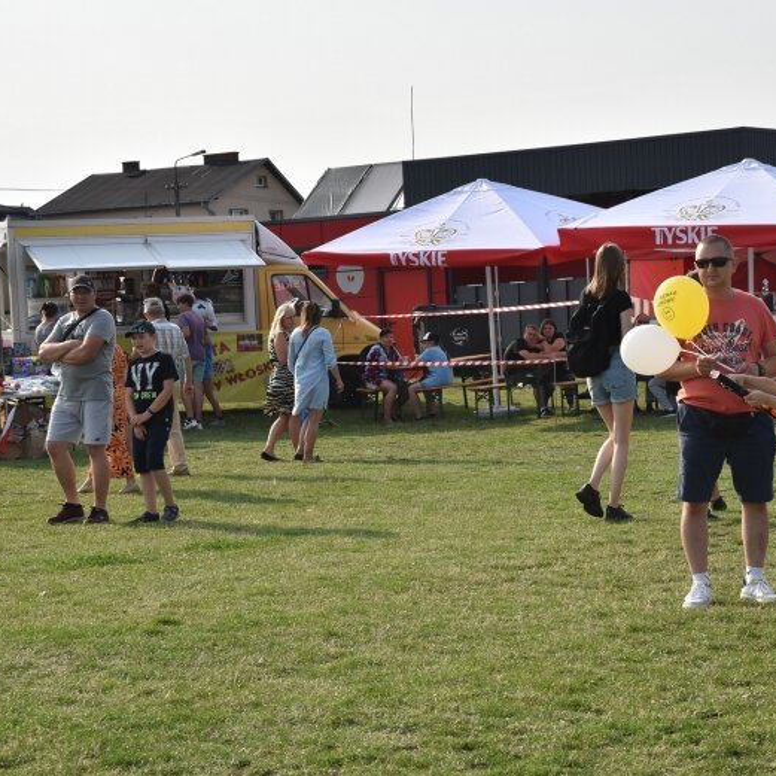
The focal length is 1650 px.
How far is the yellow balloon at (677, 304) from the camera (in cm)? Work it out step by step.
Edge pixels: (680, 275), (680, 340)
Real size: about 29.9 cm
Size in the image = 340 - 275 = 65 px
Distance = focal length * real size / size in the image = 1650 * 29.9 / 65 = 759.0 cm
